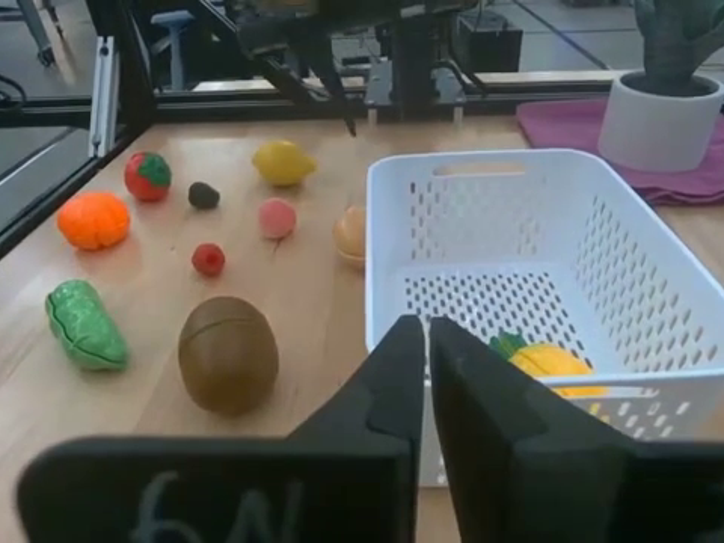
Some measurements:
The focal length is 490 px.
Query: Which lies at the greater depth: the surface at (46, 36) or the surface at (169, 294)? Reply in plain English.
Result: I'd go with the surface at (46, 36).
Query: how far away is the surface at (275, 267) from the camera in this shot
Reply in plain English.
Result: Its depth is about 38.7 cm.
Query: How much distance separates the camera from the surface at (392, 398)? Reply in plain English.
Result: Somewhere near 6.9 cm.
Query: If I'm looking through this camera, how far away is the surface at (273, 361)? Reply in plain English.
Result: Its depth is about 27.3 cm.
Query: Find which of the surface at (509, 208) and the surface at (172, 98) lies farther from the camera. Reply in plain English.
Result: The surface at (172, 98), it's more distant.
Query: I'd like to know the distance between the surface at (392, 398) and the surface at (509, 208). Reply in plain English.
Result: Around 29.9 cm, point to point.
